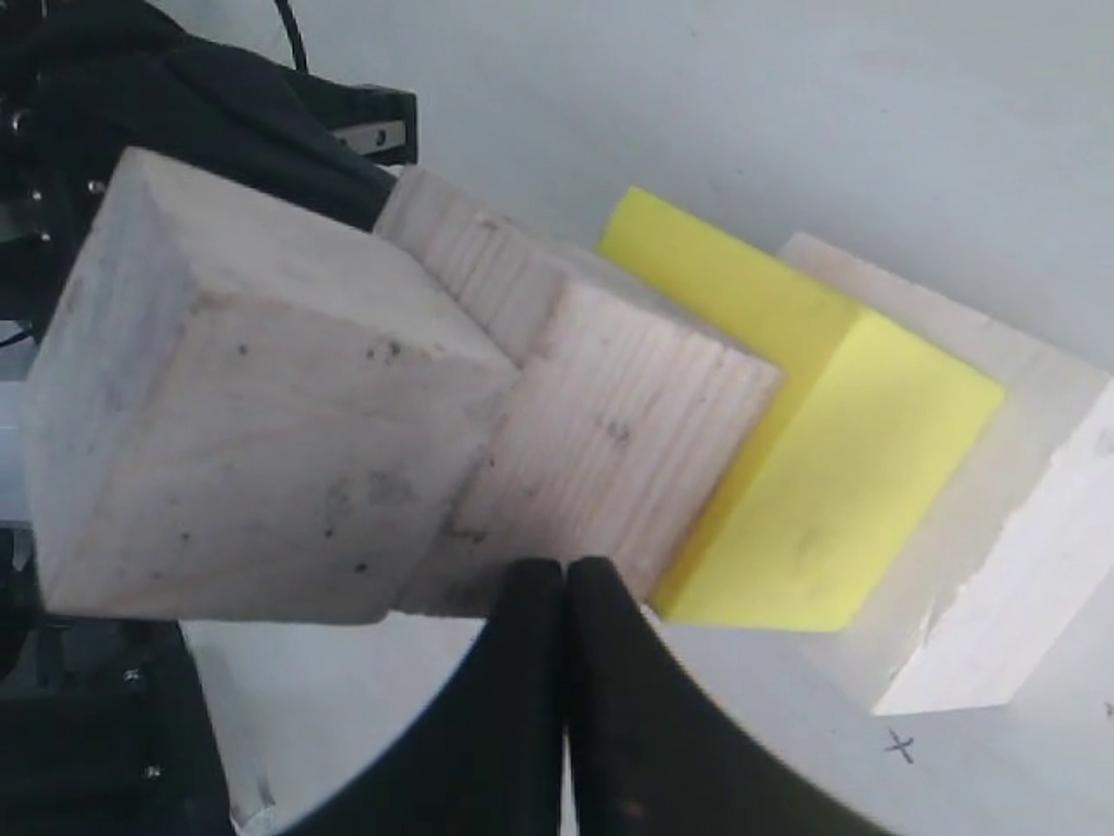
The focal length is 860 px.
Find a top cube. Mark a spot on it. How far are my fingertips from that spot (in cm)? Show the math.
Where the fingertips would meet: pixel (565, 626), depth: about 12.0 cm
Top cube: pixel (244, 436), depth: about 8.7 cm
Forward = object depth - fingertip depth = 8.7 - 12.0 = -3.3 cm
Right of the fingertips: about -3.3 cm
Down from the fingertips: about -2.8 cm
Distance = sqrt(forward^2 + right^2 + down^2) = sqrt((-3.3)^2 + (-3.3)^2 + (-2.8)^2) = 5.4 cm
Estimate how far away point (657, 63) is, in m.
0.375
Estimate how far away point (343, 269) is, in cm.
10.2
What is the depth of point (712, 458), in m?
0.132
